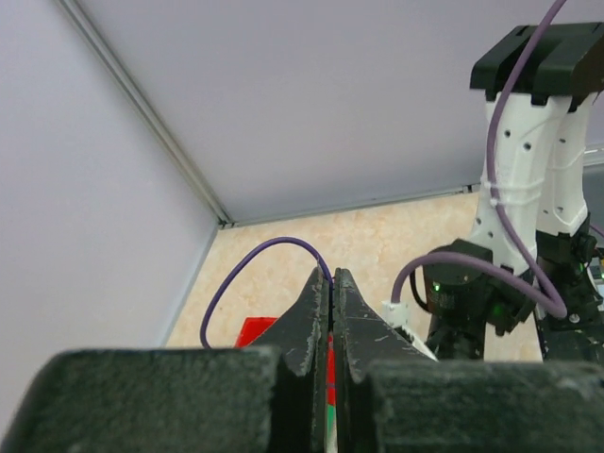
Report the point-to-point distance between the spot at (368, 330) and the spot at (119, 277). Measure in centimetres.
Answer: Roughly 83.8 centimeters
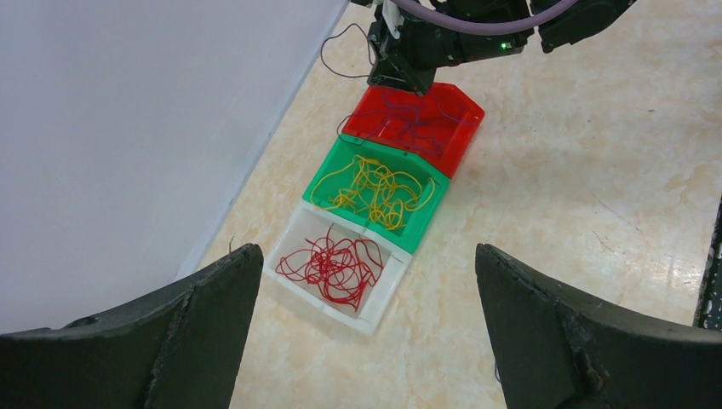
Report the point-to-point distance between the spot at (460, 150) and the spot at (671, 263). Measure in centimetres.
Answer: Roughly 28.2 centimeters
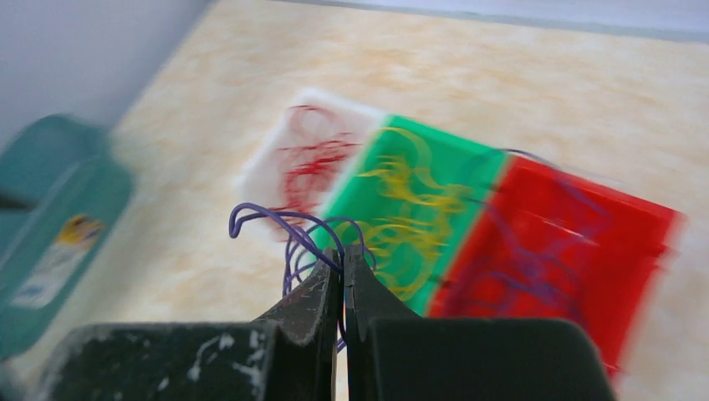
Report the point-to-point distance between the spot at (257, 116) and the spot at (141, 65). Measure in centimetres.
Answer: Roughly 33.8 centimeters
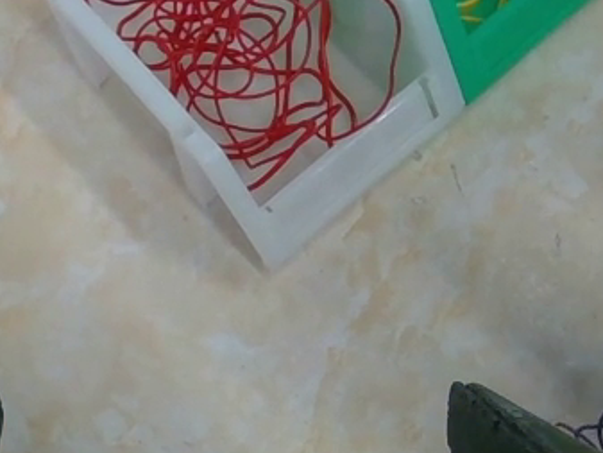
Report the point-to-point distance between the spot at (484, 110) and the spot at (496, 385). Measure in centimetres.
Answer: Roughly 13.9 centimeters
